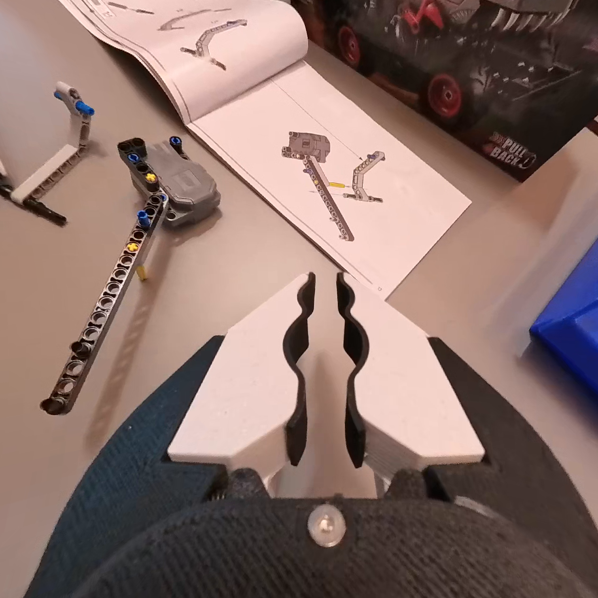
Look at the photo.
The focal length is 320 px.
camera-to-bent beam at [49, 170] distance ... 9 inches
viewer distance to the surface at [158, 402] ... 3 inches
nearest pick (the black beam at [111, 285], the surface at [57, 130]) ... the black beam at [111, 285]
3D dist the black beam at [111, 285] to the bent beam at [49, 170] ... 5 inches
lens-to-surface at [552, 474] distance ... 2 inches
